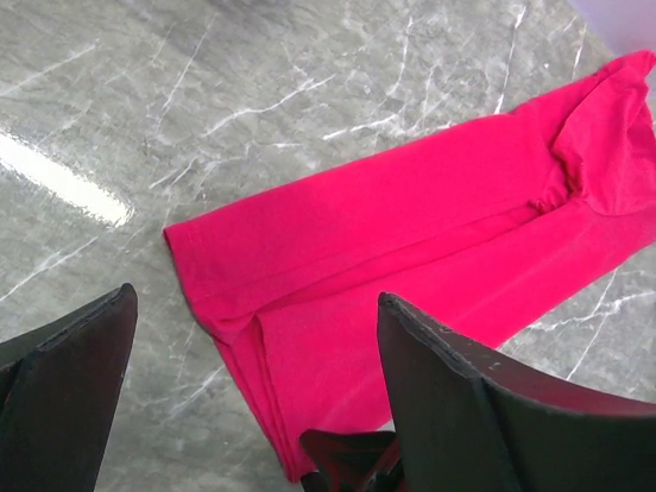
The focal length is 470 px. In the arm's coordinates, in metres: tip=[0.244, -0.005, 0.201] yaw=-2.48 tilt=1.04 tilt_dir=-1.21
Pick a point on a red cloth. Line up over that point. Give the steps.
Red cloth: at (491, 218)
Going straight down, the gripper lands at: (144, 291)
Error right in the picture ≈ 0.332 m
Error up in the picture ≈ 0.073 m
Picture right, in the arm's axes = (cos(yaw), sin(yaw)) = (cos(-2.48), sin(-2.48)) = (-0.789, -0.614)
Picture up, in the arm's axes = (-sin(yaw), cos(yaw)) = (0.614, -0.789)
Move = error right · picture right + error up · picture up = 0.332 · (-0.789, -0.614) + 0.073 · (0.614, -0.789) = (-0.217, -0.261) m
Target = tip + move = (0.244, -0.005) + (-0.217, -0.261) = (0.027, -0.266) m
Length of the move = √((-0.217)² + (-0.261)²) = 0.339 m
Lined up before moving (within 0.02 m)? 0.339 ≥ 0.02, so no
